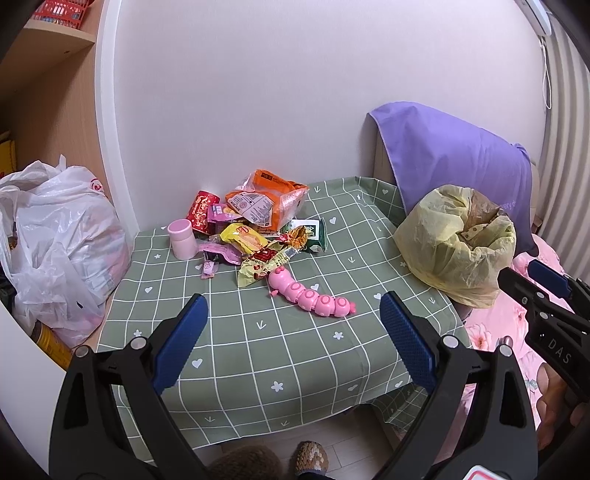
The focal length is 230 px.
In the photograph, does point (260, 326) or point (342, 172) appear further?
point (342, 172)

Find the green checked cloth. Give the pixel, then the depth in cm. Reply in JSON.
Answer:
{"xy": [280, 343], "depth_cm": 27.7}

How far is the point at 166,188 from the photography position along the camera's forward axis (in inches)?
17.70

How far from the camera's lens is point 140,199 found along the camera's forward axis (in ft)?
1.45

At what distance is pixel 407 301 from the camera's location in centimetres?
33.6

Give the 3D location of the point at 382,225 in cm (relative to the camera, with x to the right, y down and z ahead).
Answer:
(20.0, -2.9, 47.3)

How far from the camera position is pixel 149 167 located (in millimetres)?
410

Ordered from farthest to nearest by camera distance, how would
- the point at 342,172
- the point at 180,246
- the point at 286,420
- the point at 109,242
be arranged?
the point at 342,172
the point at 180,246
the point at 109,242
the point at 286,420

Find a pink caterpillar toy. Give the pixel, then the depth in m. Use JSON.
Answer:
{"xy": [312, 297], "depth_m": 0.317}

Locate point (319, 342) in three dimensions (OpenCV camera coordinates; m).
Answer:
(0.037, 0.139, 0.281)

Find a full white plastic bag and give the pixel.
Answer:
[55, 244]

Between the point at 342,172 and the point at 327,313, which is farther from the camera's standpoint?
the point at 342,172

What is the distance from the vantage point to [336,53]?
1.232ft

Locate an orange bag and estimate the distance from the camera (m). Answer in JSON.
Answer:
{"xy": [267, 201], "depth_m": 0.439}

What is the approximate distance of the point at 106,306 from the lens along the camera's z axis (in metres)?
0.29

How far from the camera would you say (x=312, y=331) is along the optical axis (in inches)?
11.65

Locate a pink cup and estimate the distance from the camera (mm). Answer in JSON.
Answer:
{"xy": [181, 238], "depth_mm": 390}

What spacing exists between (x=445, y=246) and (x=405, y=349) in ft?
1.00

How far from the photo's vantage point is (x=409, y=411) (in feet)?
1.27

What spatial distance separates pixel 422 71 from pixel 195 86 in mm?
588

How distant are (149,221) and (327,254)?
42.5 centimetres

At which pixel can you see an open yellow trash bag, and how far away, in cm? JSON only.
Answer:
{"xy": [457, 240], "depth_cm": 29.5}

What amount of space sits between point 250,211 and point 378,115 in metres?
0.38
